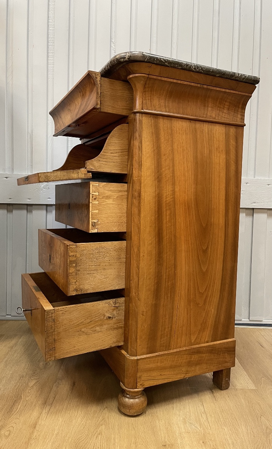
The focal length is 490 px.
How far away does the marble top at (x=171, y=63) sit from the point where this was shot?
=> 1687 mm
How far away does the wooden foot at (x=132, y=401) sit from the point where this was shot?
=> 1807 mm
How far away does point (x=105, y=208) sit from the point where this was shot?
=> 1755 mm
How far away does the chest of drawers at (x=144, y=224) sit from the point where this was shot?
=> 1765 mm
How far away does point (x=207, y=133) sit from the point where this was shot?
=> 1869 mm
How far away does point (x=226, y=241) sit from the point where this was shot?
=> 1952 mm
